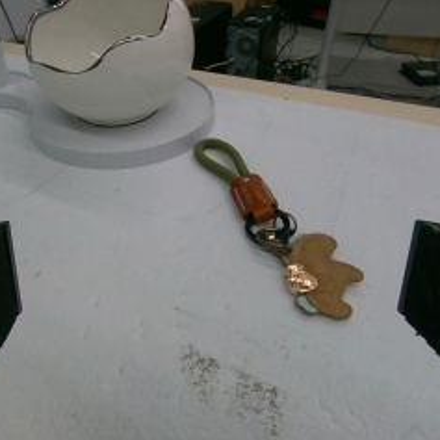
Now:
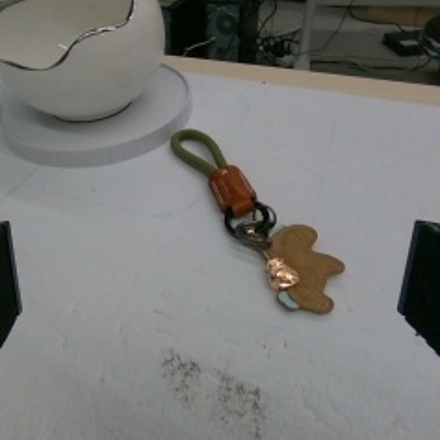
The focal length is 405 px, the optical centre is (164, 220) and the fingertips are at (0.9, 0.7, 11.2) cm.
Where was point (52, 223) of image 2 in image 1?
[77, 220]
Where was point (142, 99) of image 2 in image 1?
[167, 108]
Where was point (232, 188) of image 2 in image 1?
[254, 196]
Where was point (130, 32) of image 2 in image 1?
[162, 42]
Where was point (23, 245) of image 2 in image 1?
[46, 240]
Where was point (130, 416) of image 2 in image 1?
[149, 406]
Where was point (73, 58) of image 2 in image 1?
[106, 64]
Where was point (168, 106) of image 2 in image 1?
[192, 116]
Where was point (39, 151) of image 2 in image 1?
[67, 151]
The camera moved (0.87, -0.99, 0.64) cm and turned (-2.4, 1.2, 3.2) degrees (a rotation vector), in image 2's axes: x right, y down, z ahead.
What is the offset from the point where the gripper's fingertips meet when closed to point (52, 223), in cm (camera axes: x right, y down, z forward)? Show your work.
Same point in image 1: (77, 220)
Lens distortion: small
With the camera's turn undone = (77, 220) rotated by (2.4, -1.2, -3.2) degrees = (68, 208)
Shift in x = 68 − 52 = 16 px
Pixels from centre = 68 − 164 = -96 px
Depth = (focal length × move right − pixels from centre × move ahead) ÷ shift = (405 × 0.87 − (-96) × 0.64) ÷ 16 = (352.35 − (-61.44)) ÷ 16 = 413.79 ÷ 16 = 25.9 cm
Right of the camera = (x − centre x) × depth ÷ focal length = (52 − 164) × 25.9 ÷ 405 = -7.2 cm
Down from the camera = (y − centre y) × depth ÷ focal length = (223 − 220) × 25.9 ÷ 405 = 0.2 cm
Offset = (right, down, depth) − fingertips = (-7.2, 0.2, 25.9) − (0.9, 0.7, 11.2) = (-8.1, -0.5, 14.7) cm
Between the fingers? no
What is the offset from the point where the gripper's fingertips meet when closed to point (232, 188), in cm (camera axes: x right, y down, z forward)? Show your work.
Same point in image 1: (254, 196)
Lens distortion: small
With the camera's turn undone = (254, 196) rotated by (2.4, -1.2, -3.2) degrees = (244, 174)
Shift in y = 174 − 188 = -14 px
Pixels from centre = 174 − 220 = -46 px
Depth = (focal length × move down − pixels from centre × move ahead) ÷ shift = (405 × (-0.99) − (-46) × 0.64) ÷ (-14) = (-400.95 − (-29.44)) ÷ (-14) = -371.51 ÷ (-14) = 26.5 cm
Right of the camera = (x − centre x) × depth ÷ focal length = (232 − 164) × 26.5 ÷ 405 = 4.4 cm
Down from the camera = (y − centre y) × depth ÷ focal length = (188 − 220) × 26.5 ÷ 405 = -2.1 cm
Offset = (right, down, depth) − fingertips = (4.4, -2.1, 26.5) − (0.9, 0.7, 11.2) = (3.5, -2.8, 15.3) cm
Between the fingers? no
